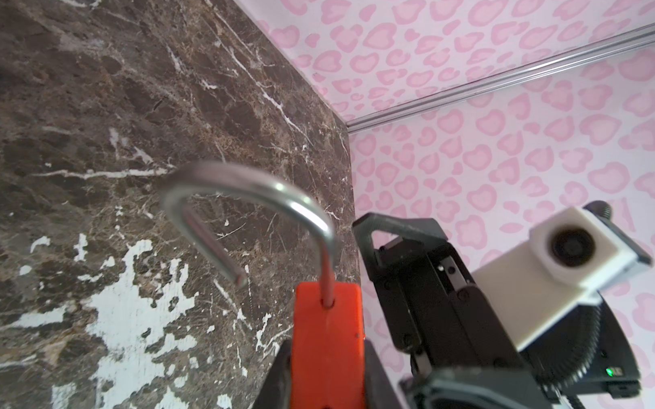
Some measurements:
(1) Please report the distance between the lens and pixel <431, 284>.
Solution: 8.0 inches
(2) Please report the distance between the lens and pixel <557, 96>.
Solution: 28.0 inches
(3) Please report the distance between the lens and pixel <541, 49>.
Solution: 26.6 inches
(4) Please report the distance between the lens and pixel <88, 61>.
Solution: 9.4 inches
(5) Please report the distance between the lens and pixel <121, 168>.
Solution: 9.9 inches
(6) Please report the distance between the lens and pixel <450, 0>.
Solution: 20.8 inches
(7) how far away is pixel <148, 105> from the camera in this shot
Solution: 11.2 inches
